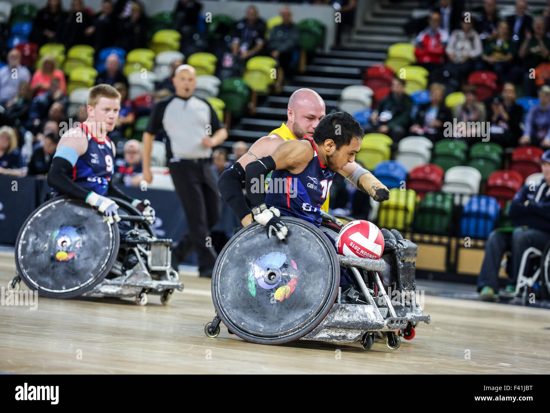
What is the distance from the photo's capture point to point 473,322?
654 centimetres

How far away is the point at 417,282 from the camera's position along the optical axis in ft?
35.0

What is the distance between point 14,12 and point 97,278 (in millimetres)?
14411

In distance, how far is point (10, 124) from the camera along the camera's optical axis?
1325 centimetres

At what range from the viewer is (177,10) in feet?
53.6

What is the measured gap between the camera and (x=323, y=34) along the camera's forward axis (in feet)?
52.0

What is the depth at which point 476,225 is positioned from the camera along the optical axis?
1090cm

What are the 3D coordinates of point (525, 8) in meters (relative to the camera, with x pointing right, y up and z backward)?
(4.60, 3.63, -13.77)

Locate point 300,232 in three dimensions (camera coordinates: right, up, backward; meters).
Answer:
(0.14, -0.14, -4.05)

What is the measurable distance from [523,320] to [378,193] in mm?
3152

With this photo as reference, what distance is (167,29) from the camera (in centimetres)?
1665

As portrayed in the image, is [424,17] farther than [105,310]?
Yes

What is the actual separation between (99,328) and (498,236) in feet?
20.4

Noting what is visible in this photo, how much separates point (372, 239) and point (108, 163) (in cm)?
260

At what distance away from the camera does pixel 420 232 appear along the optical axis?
36.9 ft

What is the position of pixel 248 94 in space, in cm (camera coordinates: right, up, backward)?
(-51, 215, -1441)

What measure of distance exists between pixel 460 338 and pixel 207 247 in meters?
3.64

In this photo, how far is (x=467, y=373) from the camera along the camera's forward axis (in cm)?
354
